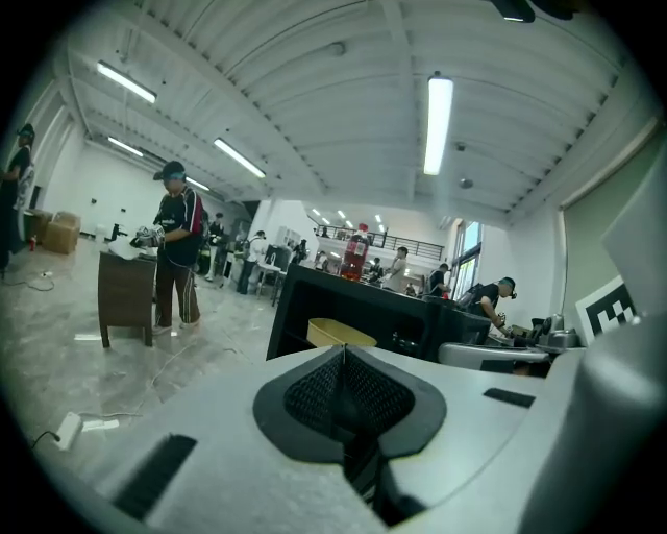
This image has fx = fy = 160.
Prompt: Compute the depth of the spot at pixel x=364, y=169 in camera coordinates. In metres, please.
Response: 2.428 metres

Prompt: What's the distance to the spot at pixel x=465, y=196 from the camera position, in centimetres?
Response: 216.5 centimetres

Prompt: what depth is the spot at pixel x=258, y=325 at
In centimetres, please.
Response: 212.2 centimetres

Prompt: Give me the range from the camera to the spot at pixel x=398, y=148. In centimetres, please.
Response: 176.1 centimetres

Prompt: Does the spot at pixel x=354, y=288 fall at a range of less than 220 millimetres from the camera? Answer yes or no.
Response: No

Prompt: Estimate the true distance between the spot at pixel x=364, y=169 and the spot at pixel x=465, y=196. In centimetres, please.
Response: 184.6 centimetres

